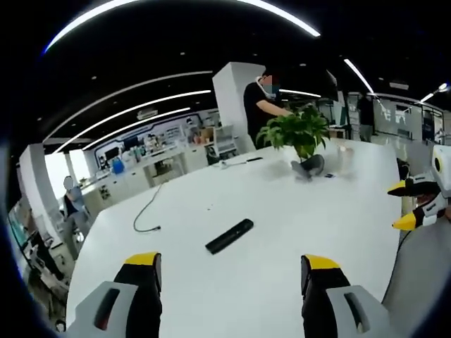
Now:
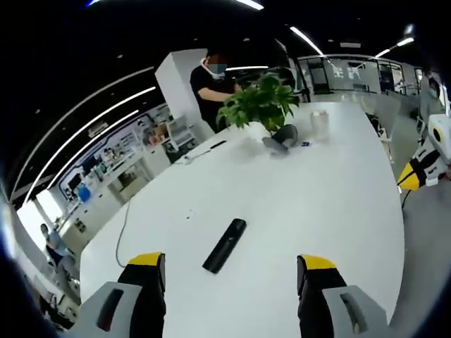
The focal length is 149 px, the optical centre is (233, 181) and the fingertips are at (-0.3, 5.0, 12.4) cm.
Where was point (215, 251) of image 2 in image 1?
[220, 238]
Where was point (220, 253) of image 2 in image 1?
[224, 240]
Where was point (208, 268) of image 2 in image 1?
[210, 249]
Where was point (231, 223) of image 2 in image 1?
[241, 221]
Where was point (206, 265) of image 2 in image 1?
[208, 246]
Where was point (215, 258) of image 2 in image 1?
[219, 243]
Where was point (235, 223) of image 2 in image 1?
[244, 222]
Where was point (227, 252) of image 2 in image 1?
[230, 241]
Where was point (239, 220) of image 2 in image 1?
[249, 220]
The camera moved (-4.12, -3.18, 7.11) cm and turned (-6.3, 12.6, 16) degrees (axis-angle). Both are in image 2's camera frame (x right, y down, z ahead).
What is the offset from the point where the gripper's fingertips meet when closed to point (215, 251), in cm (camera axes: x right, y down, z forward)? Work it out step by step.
Match in image 1: (220, 238)
Lens distortion: too large to triangulate
Depth ≈ 31.3 cm
Right of the camera ≈ -4.1 cm
Down from the camera ≈ 15.8 cm
From the fingertips = (right, down, depth) − fingertips = (-4.1, 15.8, 31.3) − (-0.3, 5.0, 12.4) = (-3.8, 10.8, 18.9) cm
Would the fingertips close on that exact spot? no
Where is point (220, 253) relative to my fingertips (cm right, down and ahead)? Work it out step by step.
Match in image 1: (224, 240)
Lens distortion: too large to triangulate
Depth ≈ 30.3 cm
Right of the camera ≈ -2.9 cm
Down from the camera ≈ 16.0 cm
From the fingertips = (right, down, depth) − fingertips = (-2.9, 16.0, 30.3) − (-0.3, 5.0, 12.4) = (-2.6, 11.0, 17.9) cm
Would the fingertips close on that exact spot? no
